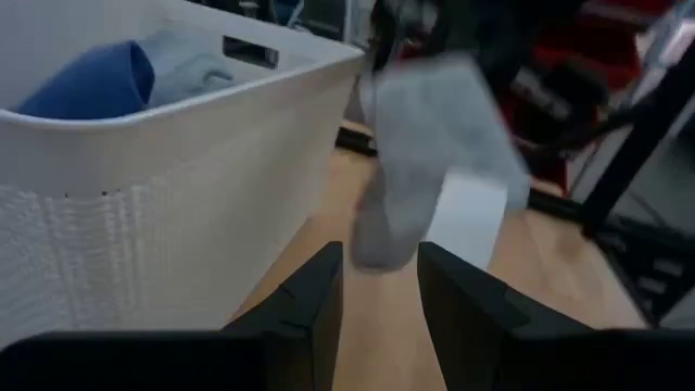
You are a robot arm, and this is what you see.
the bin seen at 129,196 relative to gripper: 9 cm to the left, 1 cm up and 2 cm forward
